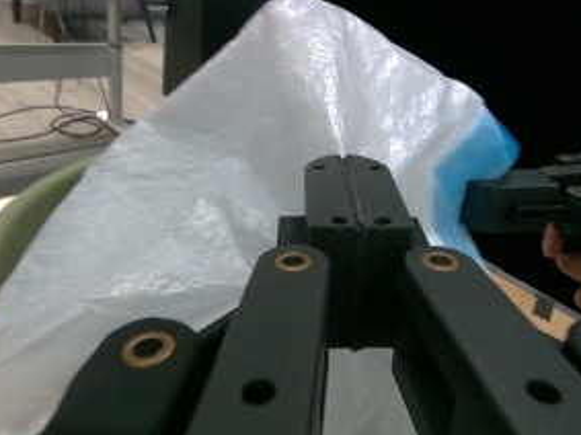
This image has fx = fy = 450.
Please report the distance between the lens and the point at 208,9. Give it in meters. Estimated at 1.659 m.
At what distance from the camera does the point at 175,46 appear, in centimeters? It's roughly 198.2 cm from the lens.
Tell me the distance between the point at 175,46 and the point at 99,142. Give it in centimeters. roughly 53.9 cm
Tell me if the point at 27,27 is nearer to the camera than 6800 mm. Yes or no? yes
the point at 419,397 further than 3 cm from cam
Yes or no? yes
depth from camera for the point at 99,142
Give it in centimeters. Approximately 195.0 cm.
